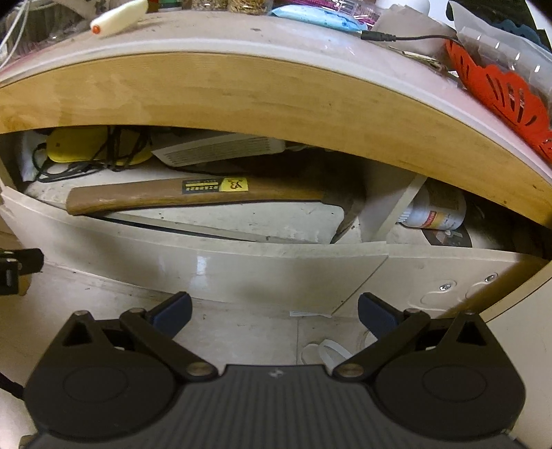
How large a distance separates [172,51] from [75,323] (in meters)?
0.129

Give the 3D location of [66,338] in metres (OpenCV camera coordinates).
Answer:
(-0.068, 0.034, 0.058)

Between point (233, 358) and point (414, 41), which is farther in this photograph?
point (233, 358)

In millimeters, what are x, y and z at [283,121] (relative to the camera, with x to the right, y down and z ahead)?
(5, -62, 133)

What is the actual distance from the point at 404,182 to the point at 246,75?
150mm

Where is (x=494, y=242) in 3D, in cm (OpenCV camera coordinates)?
(35.7, 1.4, 30.0)

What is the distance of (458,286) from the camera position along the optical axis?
0.255 metres

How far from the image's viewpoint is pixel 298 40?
0.120 metres

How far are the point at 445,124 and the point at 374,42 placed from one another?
0.583 ft

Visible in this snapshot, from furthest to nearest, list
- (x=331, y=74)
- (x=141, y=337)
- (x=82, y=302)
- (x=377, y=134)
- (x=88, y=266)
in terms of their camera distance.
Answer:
(x=82, y=302)
(x=88, y=266)
(x=377, y=134)
(x=331, y=74)
(x=141, y=337)

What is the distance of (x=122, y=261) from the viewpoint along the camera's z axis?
0.257 m

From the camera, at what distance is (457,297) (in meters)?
0.280

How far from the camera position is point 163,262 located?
24.8cm

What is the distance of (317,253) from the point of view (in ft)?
0.733

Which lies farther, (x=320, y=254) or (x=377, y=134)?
(x=320, y=254)

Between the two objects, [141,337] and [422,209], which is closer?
[141,337]

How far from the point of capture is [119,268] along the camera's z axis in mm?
274

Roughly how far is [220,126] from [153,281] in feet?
0.753

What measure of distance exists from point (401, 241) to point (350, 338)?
0.196 metres

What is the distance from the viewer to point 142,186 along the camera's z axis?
22.9 cm

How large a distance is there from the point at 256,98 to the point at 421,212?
8.54 inches

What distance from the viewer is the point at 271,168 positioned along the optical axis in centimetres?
26.7

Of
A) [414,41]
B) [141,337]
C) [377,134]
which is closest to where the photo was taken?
[141,337]
